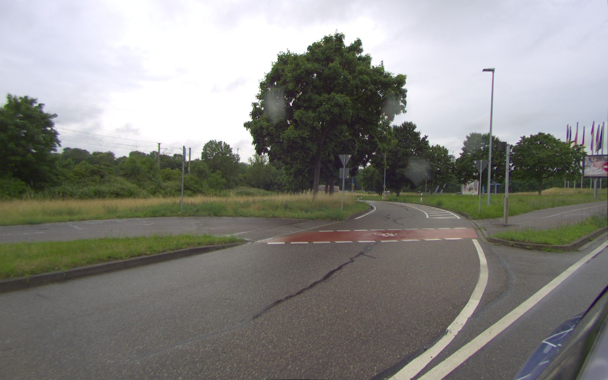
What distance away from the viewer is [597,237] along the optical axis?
372 inches

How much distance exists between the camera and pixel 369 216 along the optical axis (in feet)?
60.6

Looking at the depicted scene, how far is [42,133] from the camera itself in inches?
1422

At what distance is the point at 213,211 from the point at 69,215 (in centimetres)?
580

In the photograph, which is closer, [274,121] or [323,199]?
[274,121]

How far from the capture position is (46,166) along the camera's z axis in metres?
35.1

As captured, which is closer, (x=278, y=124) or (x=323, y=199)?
(x=278, y=124)

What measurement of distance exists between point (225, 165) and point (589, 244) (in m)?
76.2

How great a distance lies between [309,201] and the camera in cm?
2126

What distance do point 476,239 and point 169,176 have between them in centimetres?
6136

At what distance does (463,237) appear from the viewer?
9815 millimetres

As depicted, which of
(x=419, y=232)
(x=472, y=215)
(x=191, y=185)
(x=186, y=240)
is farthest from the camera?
(x=191, y=185)

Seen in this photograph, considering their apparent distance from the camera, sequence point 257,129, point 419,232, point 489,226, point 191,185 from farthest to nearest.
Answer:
1. point 191,185
2. point 257,129
3. point 489,226
4. point 419,232

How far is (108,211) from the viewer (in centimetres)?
1423

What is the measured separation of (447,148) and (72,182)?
74138 millimetres

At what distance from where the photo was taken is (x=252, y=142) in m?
22.2

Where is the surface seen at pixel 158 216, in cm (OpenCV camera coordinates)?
(-597, 124, 1329)

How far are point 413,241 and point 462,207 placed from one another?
14948 mm

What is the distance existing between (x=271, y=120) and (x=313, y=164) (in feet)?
25.5

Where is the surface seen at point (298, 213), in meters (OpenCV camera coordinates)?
(-0.06, 1.30, 15.71)

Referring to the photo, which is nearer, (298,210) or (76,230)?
(76,230)

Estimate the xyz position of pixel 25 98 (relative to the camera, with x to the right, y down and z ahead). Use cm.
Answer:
(-3290, -1007, 3768)

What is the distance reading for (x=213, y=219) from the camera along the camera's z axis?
13.2 m
